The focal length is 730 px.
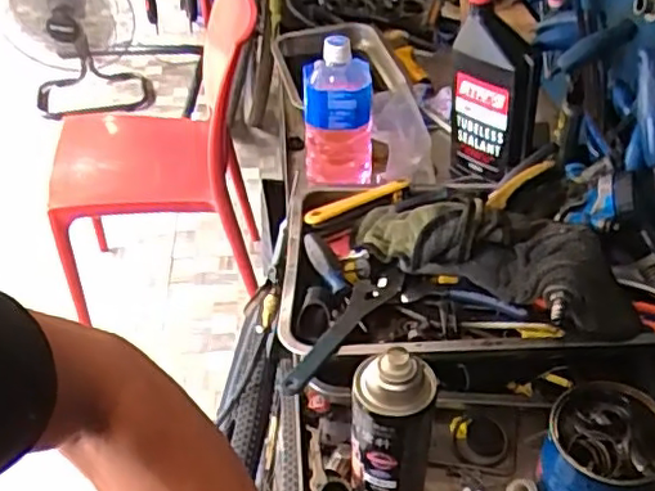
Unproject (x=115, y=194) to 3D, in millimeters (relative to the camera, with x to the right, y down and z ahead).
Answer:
(-475, -108, 1679)

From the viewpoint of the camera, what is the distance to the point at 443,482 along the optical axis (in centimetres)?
65.4

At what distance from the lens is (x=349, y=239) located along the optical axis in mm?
820

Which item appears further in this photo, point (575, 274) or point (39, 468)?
point (39, 468)

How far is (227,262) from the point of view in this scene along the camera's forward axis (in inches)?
86.90

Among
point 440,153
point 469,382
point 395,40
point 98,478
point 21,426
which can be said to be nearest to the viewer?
point 21,426

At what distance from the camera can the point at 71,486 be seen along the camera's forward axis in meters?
1.185

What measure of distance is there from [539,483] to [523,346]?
5.02 inches

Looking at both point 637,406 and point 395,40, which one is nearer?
point 637,406

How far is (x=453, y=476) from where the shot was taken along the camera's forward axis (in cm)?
65.6

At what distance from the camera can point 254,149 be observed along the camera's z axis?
2.658m

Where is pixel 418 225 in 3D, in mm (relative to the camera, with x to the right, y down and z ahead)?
(89, -17, 707)

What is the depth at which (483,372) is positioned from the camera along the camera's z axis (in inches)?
26.95

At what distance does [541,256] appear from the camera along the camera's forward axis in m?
0.648

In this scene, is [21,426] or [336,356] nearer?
[21,426]

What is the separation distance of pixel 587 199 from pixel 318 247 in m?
0.279

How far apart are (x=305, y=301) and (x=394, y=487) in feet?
0.682

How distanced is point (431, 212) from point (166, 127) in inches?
55.74

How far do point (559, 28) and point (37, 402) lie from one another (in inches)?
29.61

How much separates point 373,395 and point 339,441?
18.0 cm

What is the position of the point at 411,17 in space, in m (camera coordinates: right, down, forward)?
(0.154, -0.406, 1.360)

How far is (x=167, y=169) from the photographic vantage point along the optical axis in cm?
173.8

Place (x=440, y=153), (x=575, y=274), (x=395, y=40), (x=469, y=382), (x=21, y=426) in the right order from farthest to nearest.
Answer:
(x=395, y=40) > (x=440, y=153) > (x=469, y=382) > (x=575, y=274) > (x=21, y=426)
